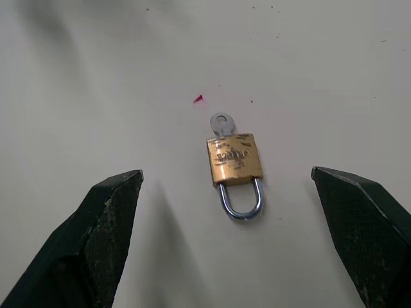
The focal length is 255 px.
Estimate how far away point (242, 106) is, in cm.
13.7
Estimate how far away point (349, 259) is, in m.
0.075
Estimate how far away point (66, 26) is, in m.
0.174
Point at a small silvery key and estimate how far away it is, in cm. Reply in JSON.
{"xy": [221, 122], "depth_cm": 13.2}
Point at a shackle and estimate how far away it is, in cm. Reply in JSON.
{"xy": [242, 200], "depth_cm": 11.4}
